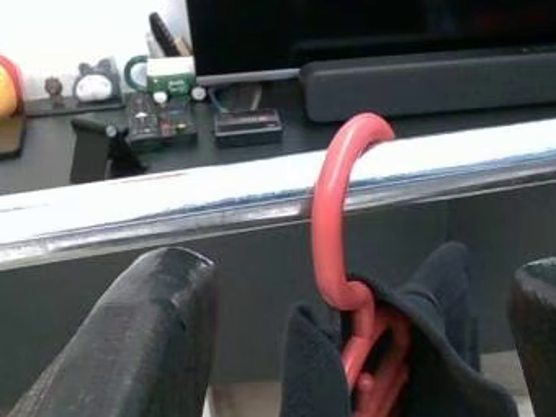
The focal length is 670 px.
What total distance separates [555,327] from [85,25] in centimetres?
112.0

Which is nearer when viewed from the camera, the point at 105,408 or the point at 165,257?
the point at 105,408

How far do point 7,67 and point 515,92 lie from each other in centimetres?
78.1

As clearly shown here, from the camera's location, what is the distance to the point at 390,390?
21.0 centimetres

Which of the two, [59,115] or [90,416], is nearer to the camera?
[90,416]

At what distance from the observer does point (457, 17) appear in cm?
100.2

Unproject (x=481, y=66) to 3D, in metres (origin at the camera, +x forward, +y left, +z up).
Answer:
(0.922, -0.286, 0.199)

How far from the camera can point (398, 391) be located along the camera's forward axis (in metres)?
0.214

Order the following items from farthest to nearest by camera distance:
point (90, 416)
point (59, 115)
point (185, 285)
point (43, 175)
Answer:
1. point (59, 115)
2. point (43, 175)
3. point (185, 285)
4. point (90, 416)

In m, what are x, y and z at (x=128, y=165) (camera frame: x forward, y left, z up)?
(0.868, 0.190, 0.053)

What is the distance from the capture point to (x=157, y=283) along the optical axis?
8.3 cm

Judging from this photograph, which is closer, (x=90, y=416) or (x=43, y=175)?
(x=90, y=416)

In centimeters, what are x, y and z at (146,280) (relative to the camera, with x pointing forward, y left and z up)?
(8.4, 1.6, -0.9)

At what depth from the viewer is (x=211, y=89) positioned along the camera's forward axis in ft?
3.515

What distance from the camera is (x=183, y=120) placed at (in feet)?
3.228

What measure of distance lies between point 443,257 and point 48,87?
103.5cm

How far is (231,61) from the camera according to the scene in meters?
1.021

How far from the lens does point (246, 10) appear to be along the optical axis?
985 millimetres

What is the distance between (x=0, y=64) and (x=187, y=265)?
1.095m

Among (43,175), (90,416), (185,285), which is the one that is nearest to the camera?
(90,416)

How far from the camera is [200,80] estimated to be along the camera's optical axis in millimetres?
1030

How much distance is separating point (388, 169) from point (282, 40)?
864 mm

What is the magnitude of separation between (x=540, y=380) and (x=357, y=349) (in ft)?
0.342
